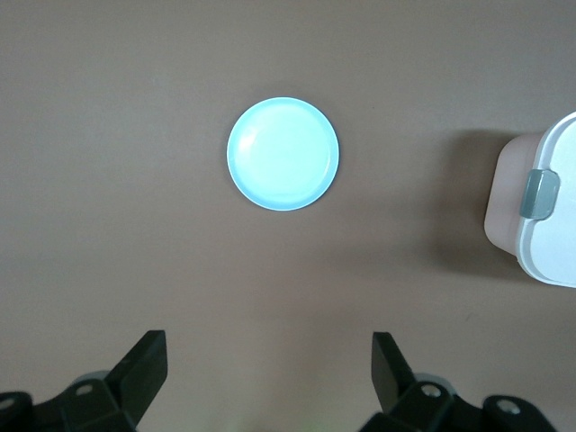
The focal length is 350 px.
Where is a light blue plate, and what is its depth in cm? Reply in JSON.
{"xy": [283, 143], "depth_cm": 59.1}
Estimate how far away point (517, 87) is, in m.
0.58
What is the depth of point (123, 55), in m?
0.57
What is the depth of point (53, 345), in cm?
65.7
